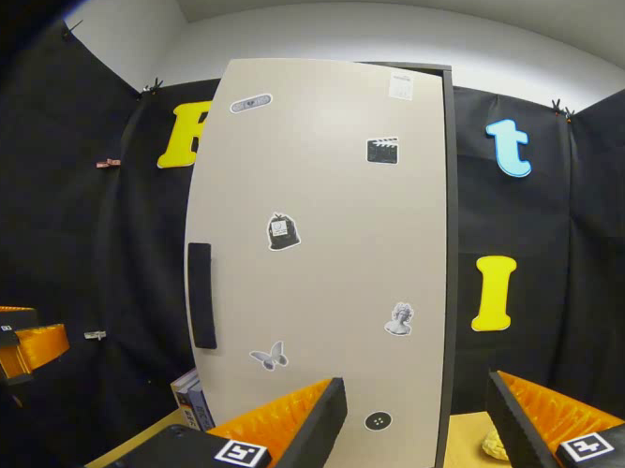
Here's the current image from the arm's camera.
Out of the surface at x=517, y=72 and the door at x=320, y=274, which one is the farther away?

the surface at x=517, y=72

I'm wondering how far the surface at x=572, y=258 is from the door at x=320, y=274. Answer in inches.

about 37.1 inches

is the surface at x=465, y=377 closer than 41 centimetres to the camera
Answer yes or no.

no

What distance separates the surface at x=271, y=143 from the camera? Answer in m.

about 0.344 metres

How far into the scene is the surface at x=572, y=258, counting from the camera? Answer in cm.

about 73.3 centimetres

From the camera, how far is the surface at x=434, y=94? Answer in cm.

about 35.8 centimetres

